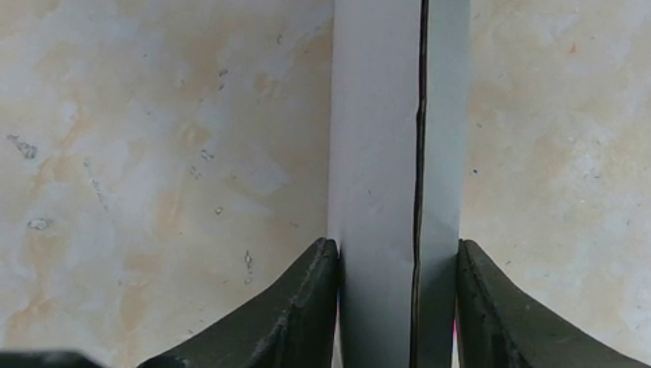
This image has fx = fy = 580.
### What distance separates the spot at column 130, row 135 from the camera?
approx. 20.2 centimeters

### Of the spot at column 418, row 289 and the spot at column 174, row 159, which one is farther from the camera?
the spot at column 174, row 159

### How far is the spot at column 108, row 302 to the spot at column 595, row 167?
approx. 17.9 centimeters

### Farther one, the spot at column 363, row 336 or the spot at column 108, row 302?
the spot at column 108, row 302

### what is distance of the spot at column 595, row 167 to the camera
approx. 20.9 centimeters

### Give an estimate of the distance between the spot at column 130, row 135 and the spot at column 605, row 26.
approx. 17.4 centimeters

### Estimate the distance that separates the spot at column 363, row 336 and the spot at column 174, row 159.
approx. 10.6 centimeters

